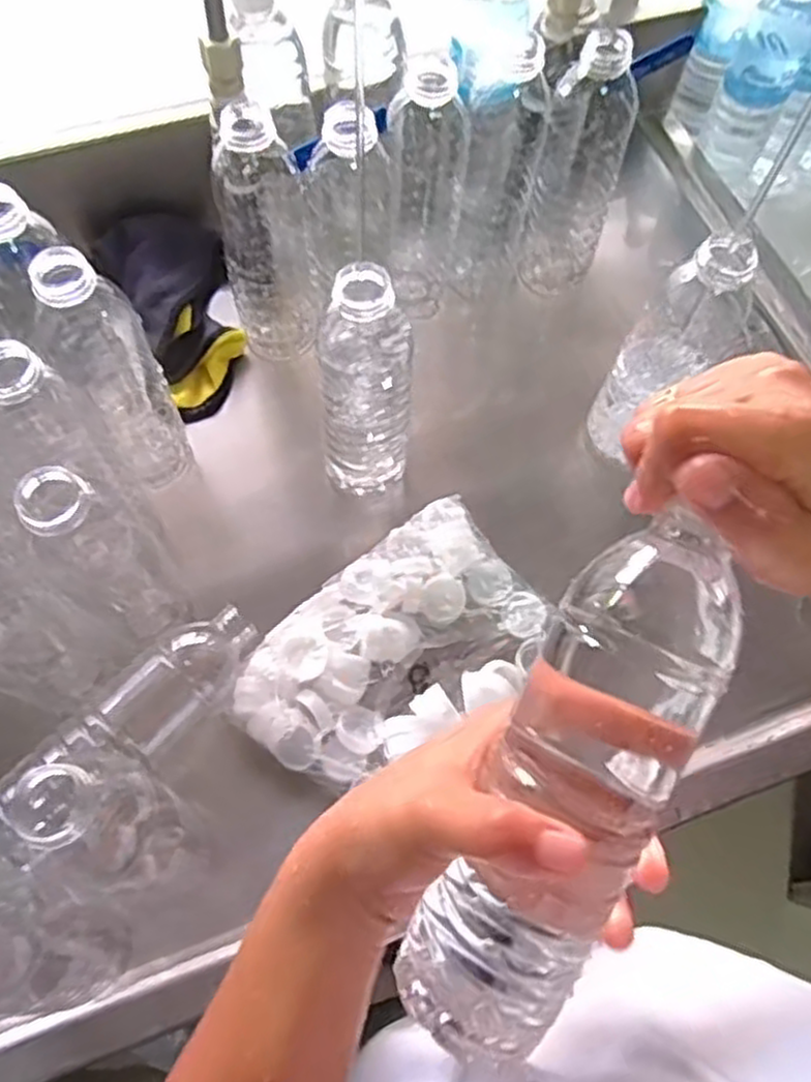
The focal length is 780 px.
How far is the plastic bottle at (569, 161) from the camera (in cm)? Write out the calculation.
Endpoints: (614, 28), (546, 295)
Actual span: about 21.6 cm
Apparent span = sqrt((614 - 546)^2 + (295 - 28)^2) = 276 px
Depth = focal length * actual span / apparent span = 780 * 21.6 / 276 = 61.0 cm
